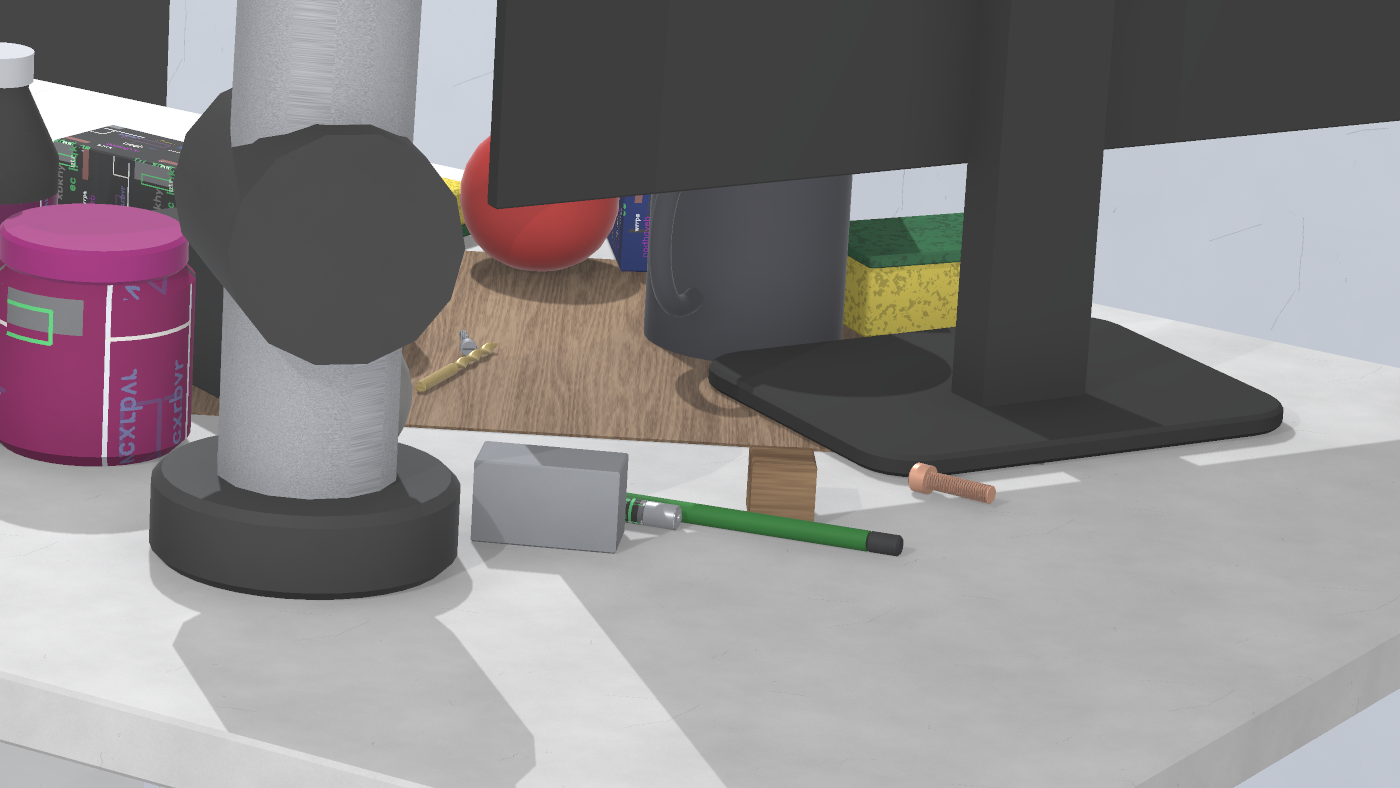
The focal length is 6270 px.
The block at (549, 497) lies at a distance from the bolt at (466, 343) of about 0.3 meters.
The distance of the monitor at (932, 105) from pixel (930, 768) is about 0.5 meters.
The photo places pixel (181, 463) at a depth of 2.5 meters.
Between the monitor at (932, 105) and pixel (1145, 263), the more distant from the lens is pixel (1145, 263).
